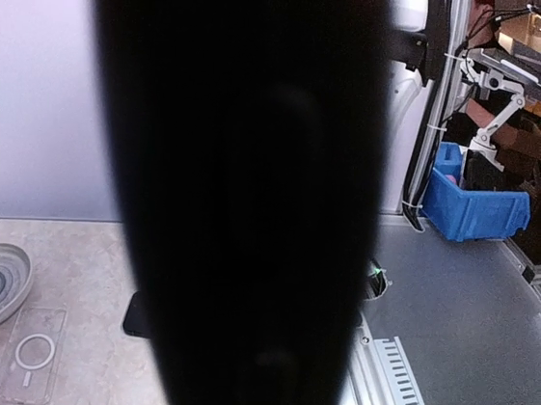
Seen from the wrist camera, if the phone seen at column 137, row 317 were carried over to a box held by the gripper, which way would the phone seen at column 137, row 317 move, left or right?
a: left
b: right
=> b: right
Hit the phone seen at column 137, row 317 sideways toward the nearest side edge of the frame. Which way is that, right or left?
a: right
b: left
=> b: left
